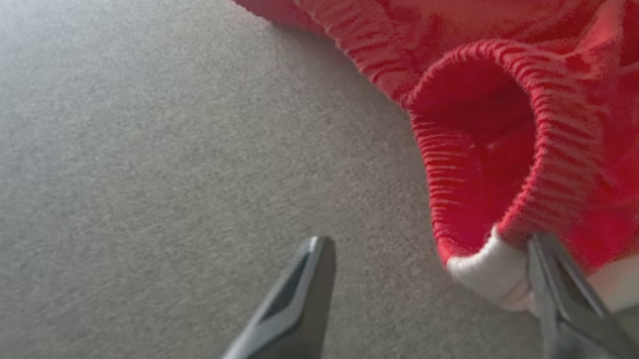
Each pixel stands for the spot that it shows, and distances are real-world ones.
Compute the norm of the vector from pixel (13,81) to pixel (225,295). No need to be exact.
Approximately 0.14 m.
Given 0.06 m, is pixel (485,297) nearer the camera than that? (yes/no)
No
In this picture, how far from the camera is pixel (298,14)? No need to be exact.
0.20 m, roughly.
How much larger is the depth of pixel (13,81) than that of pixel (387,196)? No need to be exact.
Pixel (13,81) sits 0.07 m further back.
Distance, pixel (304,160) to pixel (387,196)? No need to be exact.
That's roughly 0.03 m.
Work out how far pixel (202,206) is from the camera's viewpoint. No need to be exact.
About 0.15 m.
